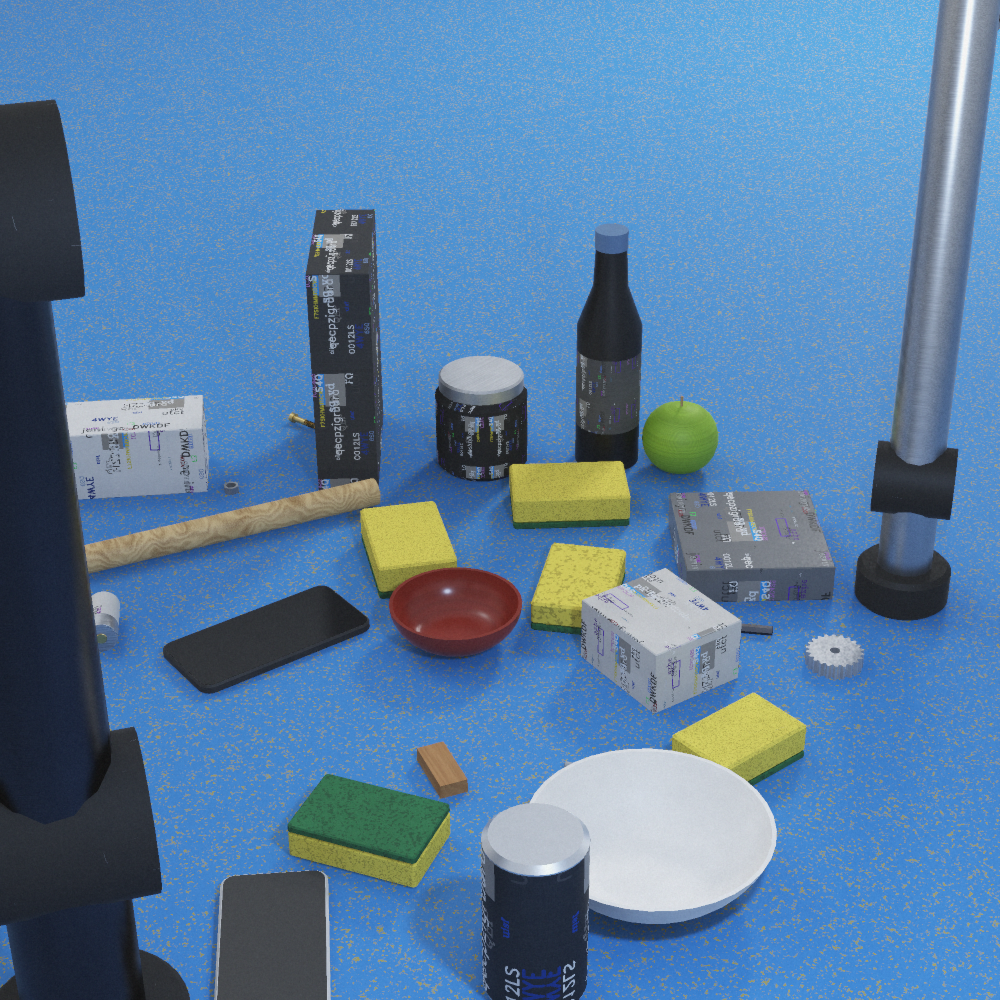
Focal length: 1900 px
Operator: The can at (535,904) and the hammer at (231,525): distance in m? Tell me briefly.
Robot: Around 0.63 metres, point to point.
Operator: Looking at this photo, would you say pixel (864,885) is nearer to the camera than the hammer at (231,525)?
Robot: yes
Operator: Between the box at (751,545) and the sponge at (369,830), what's the distance in m? Tell me briefly.
Robot: ~0.47 metres
Operator: I want the depth gap: how far behind the can at (535,904) is the box at (751,545) in m? Tell me briefly.
Robot: It's 0.48 metres farther away.
